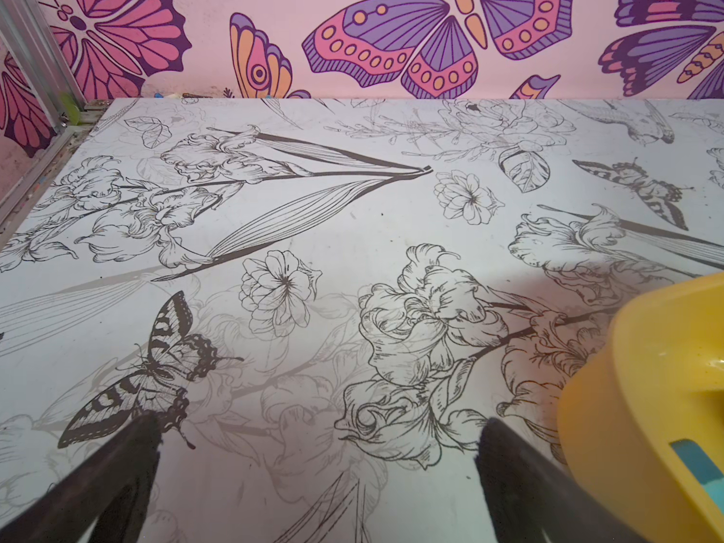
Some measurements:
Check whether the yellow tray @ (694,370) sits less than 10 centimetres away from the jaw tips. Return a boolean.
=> false
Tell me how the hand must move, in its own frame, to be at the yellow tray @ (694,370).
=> right by 20.7 centimetres, down by 5.0 centimetres and forward by 7.2 centimetres
